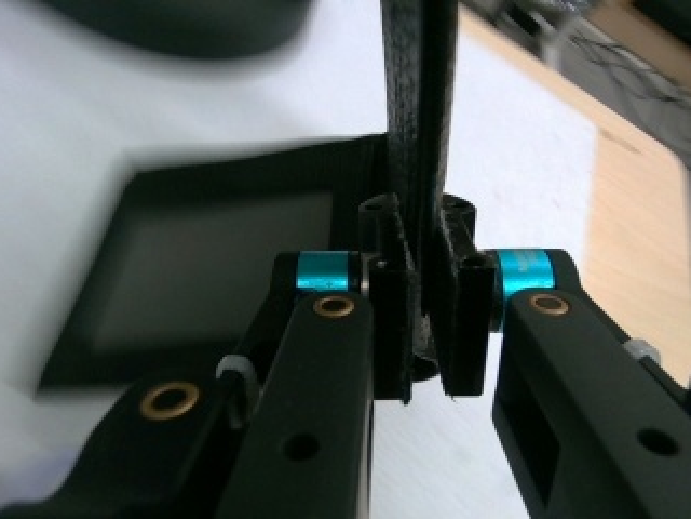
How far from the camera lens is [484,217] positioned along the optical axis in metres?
0.250

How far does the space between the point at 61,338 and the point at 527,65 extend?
362mm

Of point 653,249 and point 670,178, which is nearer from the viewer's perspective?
point 653,249

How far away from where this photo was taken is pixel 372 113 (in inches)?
10.16

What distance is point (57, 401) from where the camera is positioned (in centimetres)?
14.2

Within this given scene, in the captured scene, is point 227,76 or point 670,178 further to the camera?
point 670,178

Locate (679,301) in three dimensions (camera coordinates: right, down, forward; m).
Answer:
(0.186, 0.023, 0.248)

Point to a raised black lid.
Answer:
(415, 120)

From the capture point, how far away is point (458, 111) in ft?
0.950

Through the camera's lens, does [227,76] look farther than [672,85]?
No

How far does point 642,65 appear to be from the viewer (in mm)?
2098

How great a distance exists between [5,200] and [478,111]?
0.829ft

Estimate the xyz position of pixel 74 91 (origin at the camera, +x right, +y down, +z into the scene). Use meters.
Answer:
(-0.109, -0.068, 0.196)

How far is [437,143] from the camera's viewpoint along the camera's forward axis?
0.084 meters

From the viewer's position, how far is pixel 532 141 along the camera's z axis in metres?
0.305

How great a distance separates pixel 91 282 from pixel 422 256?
11.8cm

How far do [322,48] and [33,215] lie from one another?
0.575ft

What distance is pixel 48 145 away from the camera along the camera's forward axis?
181mm
